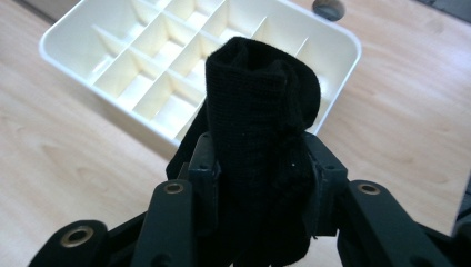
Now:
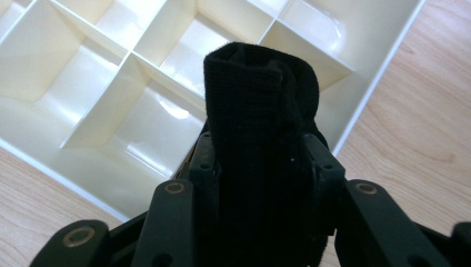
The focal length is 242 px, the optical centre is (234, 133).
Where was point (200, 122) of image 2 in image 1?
hidden
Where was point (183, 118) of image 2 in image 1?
hidden
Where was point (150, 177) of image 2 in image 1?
hidden
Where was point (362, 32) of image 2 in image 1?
[336, 82]
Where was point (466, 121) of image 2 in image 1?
[417, 136]
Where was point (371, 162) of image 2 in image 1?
[353, 162]
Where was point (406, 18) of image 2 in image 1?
[347, 72]
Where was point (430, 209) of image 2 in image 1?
[400, 195]
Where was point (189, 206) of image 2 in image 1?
on the gripper
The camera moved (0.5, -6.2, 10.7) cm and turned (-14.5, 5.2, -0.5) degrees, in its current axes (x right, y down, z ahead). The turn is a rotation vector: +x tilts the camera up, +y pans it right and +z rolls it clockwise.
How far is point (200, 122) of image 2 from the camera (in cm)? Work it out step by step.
Match in image 1: hidden, so can't triangulate
Depth by eye ≈ 18.1 cm
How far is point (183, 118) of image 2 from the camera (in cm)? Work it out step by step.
Match in image 1: hidden, so can't triangulate
Depth by eye ≈ 18.0 cm
